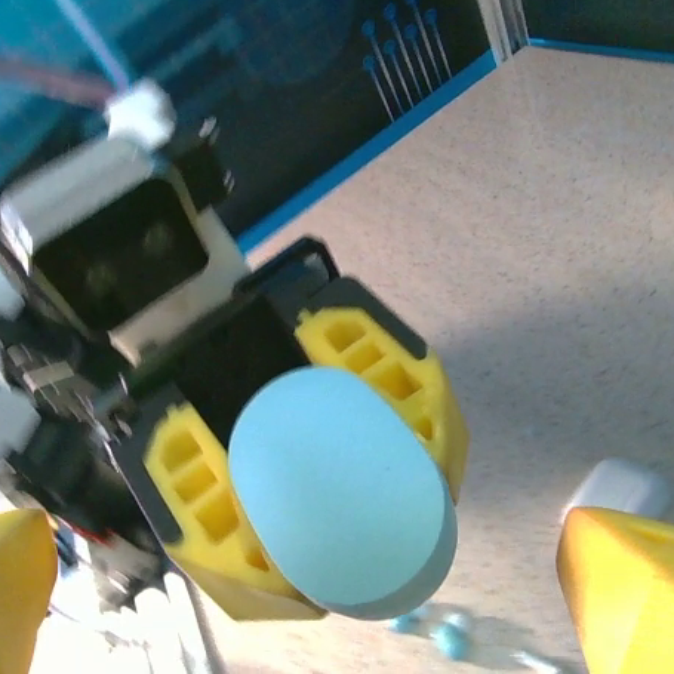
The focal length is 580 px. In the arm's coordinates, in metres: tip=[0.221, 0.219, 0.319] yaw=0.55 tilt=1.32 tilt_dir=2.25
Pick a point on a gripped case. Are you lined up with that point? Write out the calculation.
Gripped case: at (339, 496)
Spot straight below the gripper: (371, 605)
Error right in the picture ≈ -0.003 m
Error up in the picture ≈ 0.020 m
Picture right, in the arm's axes = (cos(yaw), sin(yaw)) = (cos(0.55), sin(0.55)) = (0.853, 0.523)
Picture up, in the arm's axes = (-sin(yaw), cos(yaw)) = (-0.523, 0.853)
Move = error right · picture right + error up · picture up = -0.003 · (0.853, 0.523) + 0.020 · (-0.523, 0.853) = (-0.013, 0.015) m
Target = tip + move = (0.221, 0.219) + (-0.013, 0.015) = (0.208, 0.234) m
Length of the move = √((-0.013)² + 0.015²) = 0.01985 m
Lined up (within 0.02 m)? 0.01985 < 0.02, so yes
